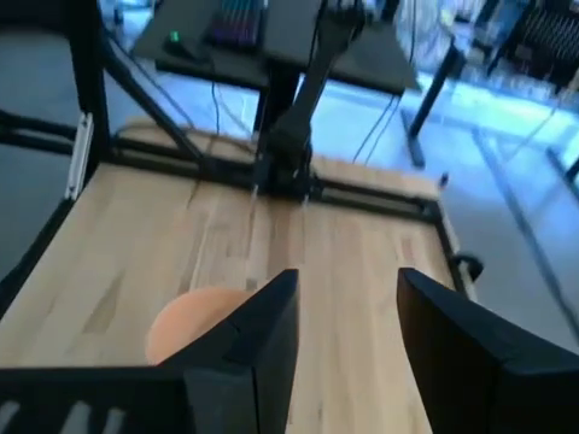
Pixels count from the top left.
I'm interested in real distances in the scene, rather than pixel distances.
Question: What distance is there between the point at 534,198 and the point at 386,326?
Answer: About 111.9 in, straight-line.

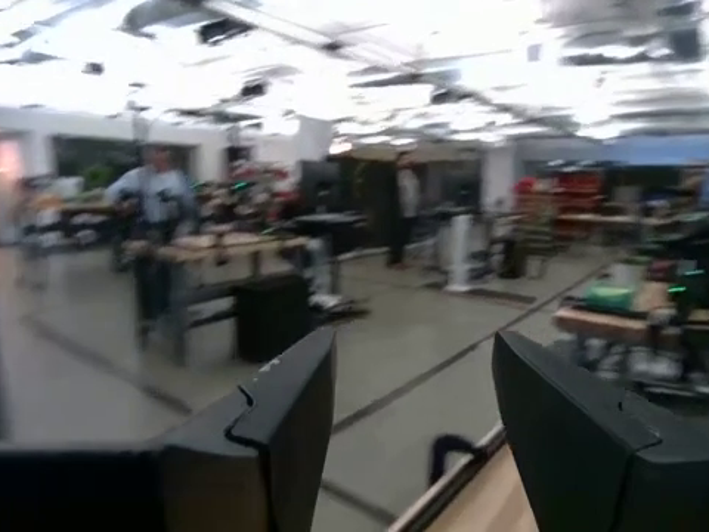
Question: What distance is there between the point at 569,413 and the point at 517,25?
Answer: About 218.6 in, straight-line.

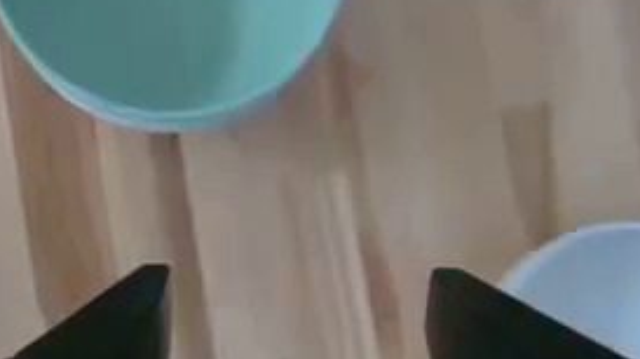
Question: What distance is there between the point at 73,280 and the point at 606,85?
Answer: About 12.8 in, straight-line.

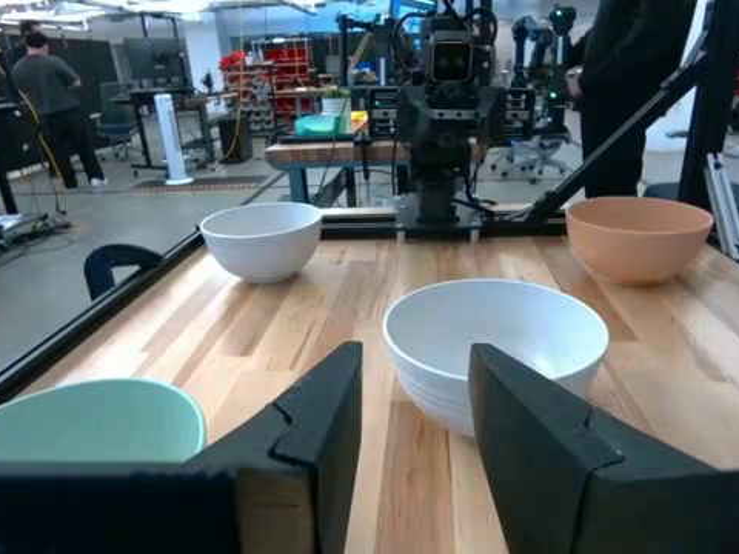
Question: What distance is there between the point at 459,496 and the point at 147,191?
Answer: About 212.3 in, straight-line.

